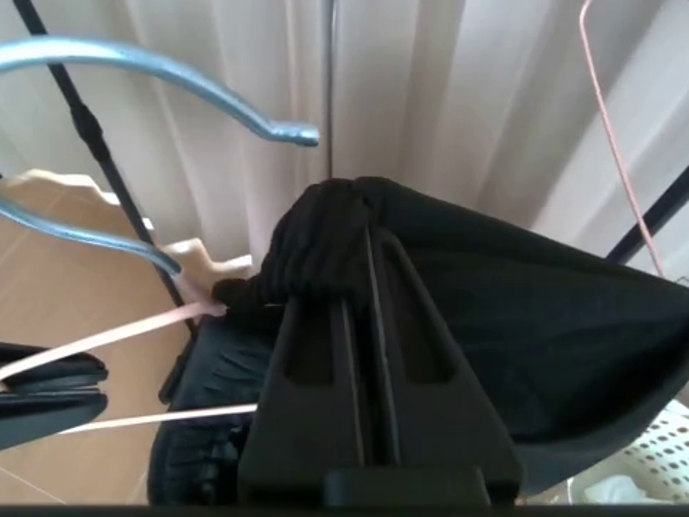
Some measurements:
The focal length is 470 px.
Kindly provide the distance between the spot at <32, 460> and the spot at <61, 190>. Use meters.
approximately 0.863 m
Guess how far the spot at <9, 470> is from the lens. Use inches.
approximately 41.6 in
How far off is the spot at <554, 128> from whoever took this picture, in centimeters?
approximately 71.1 cm
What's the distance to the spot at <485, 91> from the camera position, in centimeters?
approximately 69.0 cm
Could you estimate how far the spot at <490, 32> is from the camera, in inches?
approximately 24.3 in
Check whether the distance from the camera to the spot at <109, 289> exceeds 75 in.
no
